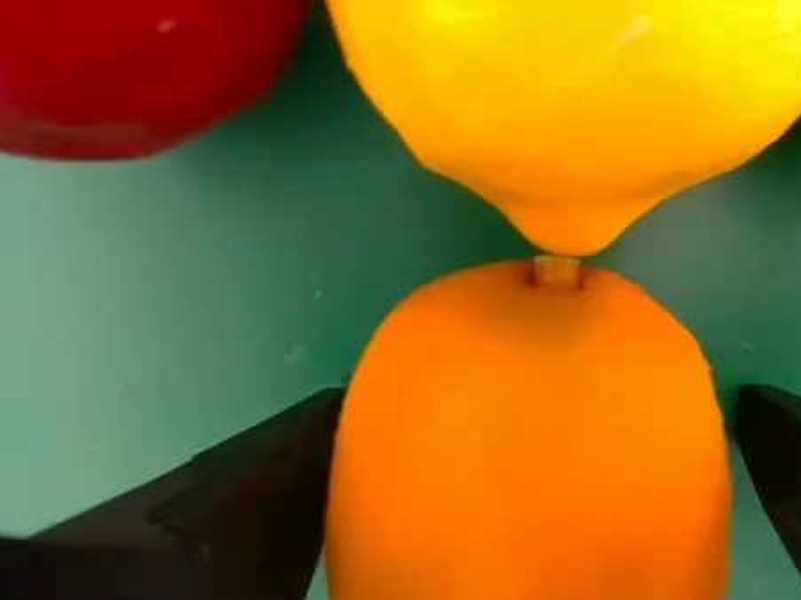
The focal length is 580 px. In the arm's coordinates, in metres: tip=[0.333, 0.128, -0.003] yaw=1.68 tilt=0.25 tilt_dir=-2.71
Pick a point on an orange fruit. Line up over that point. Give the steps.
Orange fruit: pixel (526, 464)
Spot straight below the gripper: (537, 419)
Error right in the picture: about -0.001 m
Error up in the picture: about 0.006 m (measured parallel to the ground, though from here the point appears below the landing spot)
Picture right, in the arm's axes = (cos(yaw), sin(yaw)) = (cos(1.68), sin(1.68)) = (-0.109, 0.994)
Picture up, in the arm's axes = (-sin(yaw), cos(yaw)) = (-0.994, -0.109)
Move = error right * picture right + error up * picture up = -0.001 * (-0.109, 0.994) + 0.006 * (-0.994, -0.109) = (-0.006, -0.002) m
Goal = tip + move = (0.333, 0.128) + (-0.006, -0.002) = (0.327, 0.126) m
Length of the move = sqrt((-0.006)^2 + (-0.002)^2) = 0.006 m
Lined up before the move (within 0.02 m)? 0.006 < 0.02, so yes
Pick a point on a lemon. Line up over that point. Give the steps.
Lemon: pixel (581, 89)
Spot straight below the gripper: (537, 419)
Error right in the picture: about 0.003 m
Error up in the picture: about 0.048 m
Picture right, in the arm's axes = (cos(yaw), sin(yaw)) = (cos(1.68), sin(1.68)) = (-0.109, 0.994)
Picture up, in the arm's axes = (-sin(yaw), cos(yaw)) = (-0.994, -0.109)
Move = error right * picture right + error up * picture up = 0.003 * (-0.109, 0.994) + 0.048 * (-0.994, -0.109) = (-0.048, -0.002) m
Goal = tip + move = (0.333, 0.128) + (-0.048, -0.002) = (0.285, 0.126) m
Length of the move = sqrt((-0.048)^2 + (-0.002)^2) = 0.048 m
Lined up before the move (within 0.02 m)? 0.048 >= 0.02, so no
